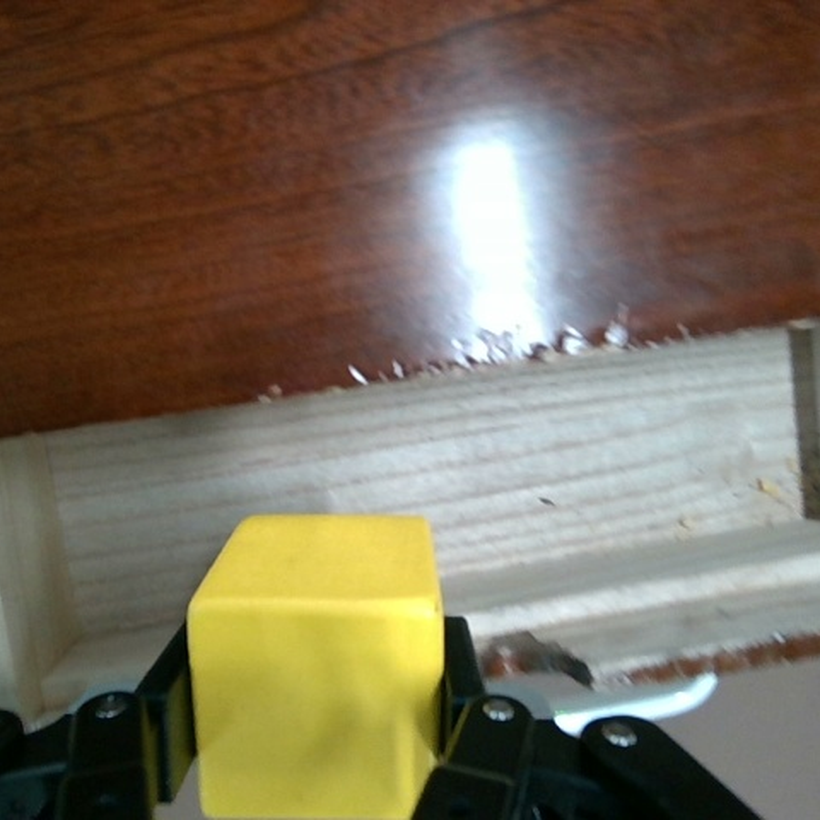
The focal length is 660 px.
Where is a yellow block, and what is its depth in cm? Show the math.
Position in the image: (313, 619)
Endpoints: (192, 667), (443, 667)
Size in pixels = 443 − 192 = 251 px
Physical size ≈ 4.9 cm
Depth = focal length × physical size / size in pixels = 660 × 4.9 / 251 = 12.9 cm
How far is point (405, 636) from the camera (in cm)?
12.5
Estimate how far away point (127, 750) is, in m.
0.103
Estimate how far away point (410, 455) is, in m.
0.254
